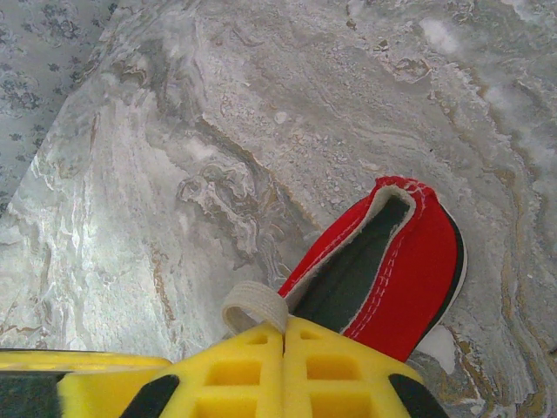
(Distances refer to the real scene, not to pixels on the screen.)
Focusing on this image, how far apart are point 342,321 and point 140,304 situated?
20.8 centimetres

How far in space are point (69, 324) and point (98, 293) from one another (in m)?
0.050

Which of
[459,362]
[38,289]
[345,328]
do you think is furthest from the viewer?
[38,289]

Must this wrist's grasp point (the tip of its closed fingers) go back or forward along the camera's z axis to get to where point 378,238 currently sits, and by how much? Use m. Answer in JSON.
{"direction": "forward", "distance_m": 0.038}

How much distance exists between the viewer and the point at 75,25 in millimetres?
482

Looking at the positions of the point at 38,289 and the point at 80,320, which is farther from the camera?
the point at 38,289

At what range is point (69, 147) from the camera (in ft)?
1.380

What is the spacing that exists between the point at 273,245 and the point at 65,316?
247mm

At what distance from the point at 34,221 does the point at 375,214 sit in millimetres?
448

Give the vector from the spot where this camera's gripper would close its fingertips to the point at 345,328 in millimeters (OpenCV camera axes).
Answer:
(25, 11, 38)

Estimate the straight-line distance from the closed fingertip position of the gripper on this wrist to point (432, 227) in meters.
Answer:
0.072

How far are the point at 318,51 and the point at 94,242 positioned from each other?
27.7 cm

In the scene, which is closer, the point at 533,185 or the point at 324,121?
the point at 533,185

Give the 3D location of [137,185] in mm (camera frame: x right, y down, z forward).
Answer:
(-137, -23, 326)

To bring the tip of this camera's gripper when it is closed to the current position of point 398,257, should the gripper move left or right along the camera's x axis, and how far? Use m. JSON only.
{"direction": "right", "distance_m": 0.044}

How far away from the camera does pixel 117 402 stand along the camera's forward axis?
0.083m

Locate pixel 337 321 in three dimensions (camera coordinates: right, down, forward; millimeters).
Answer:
(23, 44, 133)

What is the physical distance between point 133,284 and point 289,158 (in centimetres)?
17.5

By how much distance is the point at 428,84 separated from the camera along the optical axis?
0.663 feet

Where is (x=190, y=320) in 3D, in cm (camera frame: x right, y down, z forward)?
(-6.6, 8.2, 25.1)

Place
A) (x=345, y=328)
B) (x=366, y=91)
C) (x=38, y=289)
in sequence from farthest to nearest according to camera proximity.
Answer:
1. (x=38, y=289)
2. (x=366, y=91)
3. (x=345, y=328)

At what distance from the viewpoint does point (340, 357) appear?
7.2 centimetres

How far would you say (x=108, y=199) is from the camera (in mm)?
346

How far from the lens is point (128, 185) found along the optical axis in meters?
0.335

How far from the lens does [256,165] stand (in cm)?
25.6

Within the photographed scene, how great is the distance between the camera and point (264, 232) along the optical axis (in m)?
0.236

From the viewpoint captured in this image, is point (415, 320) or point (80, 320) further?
point (80, 320)
